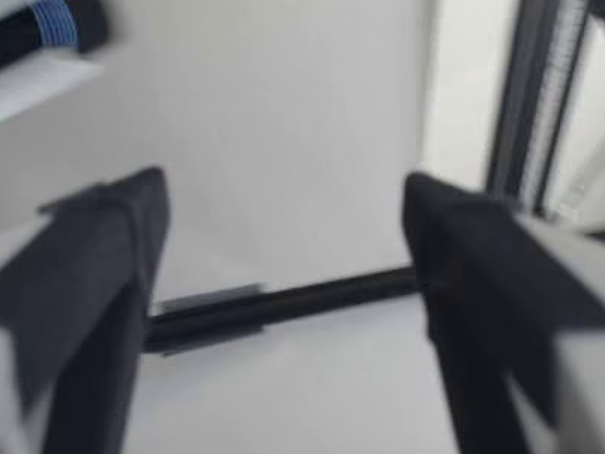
The spot at (343, 200) appears at a camera distance of 0.781 m.
Measured from the camera, the closer of the spot at (592, 331) and the spot at (178, 84) is the spot at (592, 331).
The camera depth at the spot at (409, 357) is 0.751 m.
In this image, the depth of the spot at (102, 134) is roughly 0.740 m.
In camera coordinates, the spot at (563, 298) has a depth of 0.074 m.
The spot at (578, 201) sits 0.841 m from the camera.
